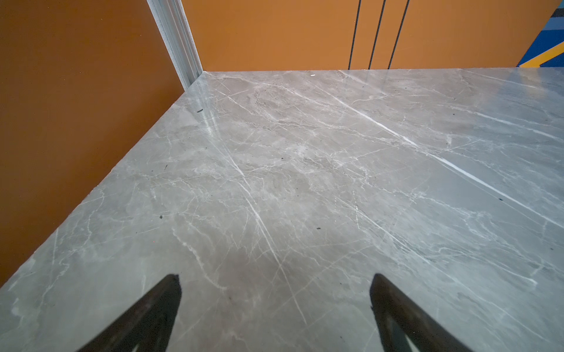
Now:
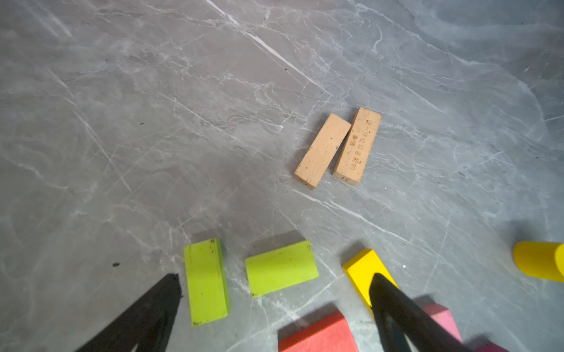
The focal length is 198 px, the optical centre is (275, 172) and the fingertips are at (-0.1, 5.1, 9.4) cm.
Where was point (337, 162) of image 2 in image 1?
out of view
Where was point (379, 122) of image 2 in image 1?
out of view
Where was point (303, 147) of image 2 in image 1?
out of view
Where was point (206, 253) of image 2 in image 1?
out of view
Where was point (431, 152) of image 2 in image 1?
out of view
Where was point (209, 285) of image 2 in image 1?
out of view
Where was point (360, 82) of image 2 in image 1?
out of view
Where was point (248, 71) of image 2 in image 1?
[446, 193]
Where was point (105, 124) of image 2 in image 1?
[276, 219]
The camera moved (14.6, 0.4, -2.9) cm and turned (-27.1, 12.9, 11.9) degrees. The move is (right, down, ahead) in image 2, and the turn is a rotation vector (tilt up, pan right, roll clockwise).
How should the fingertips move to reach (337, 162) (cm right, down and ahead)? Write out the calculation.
Same point in image 1: out of view, so can't triangulate
Estimated depth ≈ 21.2 cm
Right of the camera = (x − centre x) × depth / focal length = (337 − 275) × 21.2 / 198 = 6.6 cm
Down from the camera = (y − centre y) × depth / focal length = (162 − 172) × 21.2 / 198 = -1.1 cm
Offset = (right, down, depth) − fingertips = (6.6, -1.1, 21.2) − (-0.1, 5.1, 9.4) = (6.7, -6.2, 11.8) cm
Between the fingers? no
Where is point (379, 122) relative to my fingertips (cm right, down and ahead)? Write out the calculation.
Same point in image 1: out of view, so can't triangulate
Estimated depth ≈ 20.7 cm
Right of the camera ≈ 10.9 cm
Down from the camera ≈ -4.9 cm
Offset = (right, down, depth) − fingertips = (10.9, -4.9, 20.7) − (-0.1, 5.1, 9.4) = (11.0, -10.0, 11.3) cm
Between the fingers? no
